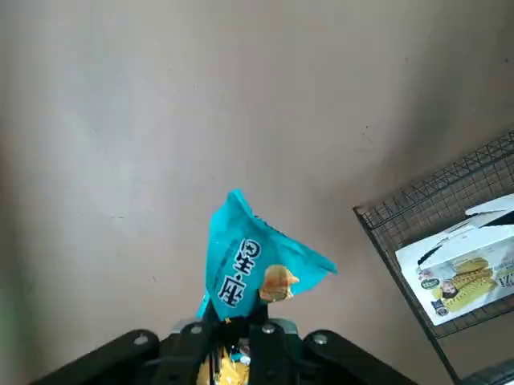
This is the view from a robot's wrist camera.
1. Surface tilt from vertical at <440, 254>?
17°
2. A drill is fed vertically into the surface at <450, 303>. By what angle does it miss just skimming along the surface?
80°
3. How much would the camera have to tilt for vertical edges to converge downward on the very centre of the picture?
18°
